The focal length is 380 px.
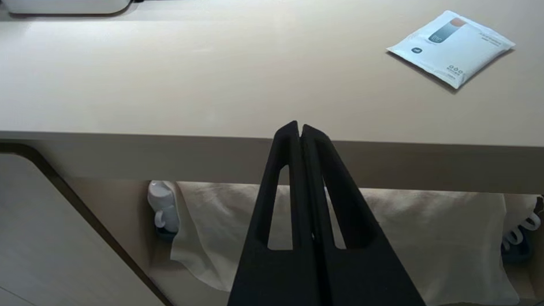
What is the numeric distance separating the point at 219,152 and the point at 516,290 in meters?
0.71

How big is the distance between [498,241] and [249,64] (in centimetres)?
58.2

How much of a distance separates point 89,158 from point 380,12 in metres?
0.43

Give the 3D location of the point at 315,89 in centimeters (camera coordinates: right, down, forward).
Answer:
(5.0, -7.3, 43.2)

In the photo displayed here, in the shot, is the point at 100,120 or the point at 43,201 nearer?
the point at 100,120

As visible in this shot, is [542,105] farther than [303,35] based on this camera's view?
No

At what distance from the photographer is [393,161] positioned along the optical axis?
0.40 metres

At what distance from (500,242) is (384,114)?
0.48m

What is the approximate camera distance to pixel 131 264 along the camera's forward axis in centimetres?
72.9

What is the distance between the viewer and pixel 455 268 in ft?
2.43

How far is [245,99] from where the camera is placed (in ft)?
1.40

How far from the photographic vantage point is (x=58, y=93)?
446 mm

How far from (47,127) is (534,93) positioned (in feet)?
1.78

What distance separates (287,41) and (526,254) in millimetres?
671

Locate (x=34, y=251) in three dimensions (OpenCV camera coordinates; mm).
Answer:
(-450, 187, 700)

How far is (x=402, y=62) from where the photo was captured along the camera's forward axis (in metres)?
0.46

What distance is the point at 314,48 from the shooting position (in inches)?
18.84

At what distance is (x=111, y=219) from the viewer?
63.5cm

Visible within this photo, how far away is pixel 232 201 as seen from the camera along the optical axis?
746mm

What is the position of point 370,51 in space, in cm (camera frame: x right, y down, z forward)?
(12.3, -12.8, 47.1)
